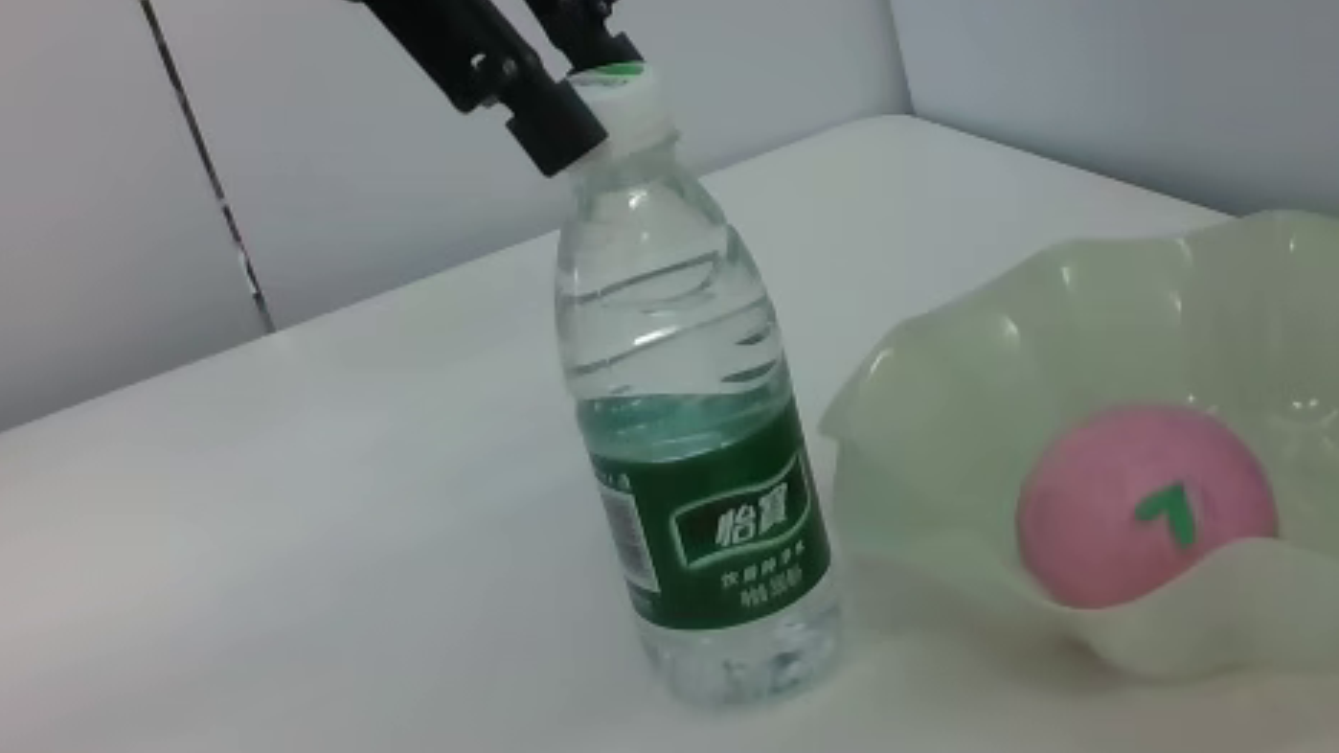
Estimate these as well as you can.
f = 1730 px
Find the true width of the bottle near column 673, row 352. Answer in a sentence.
I'd say 2.2 in.
Can u tell how long the bottle near column 673, row 352 is
Tell me briefly.
around 7.0 in
distance from the bottle near column 673, row 352 to the white cap near column 622, row 93? Tell me briefly.
About 2.7 in.
Need depth of the white cap near column 622, row 93 from the camera. Answer in a sentence.
Its depth is about 17.0 in.
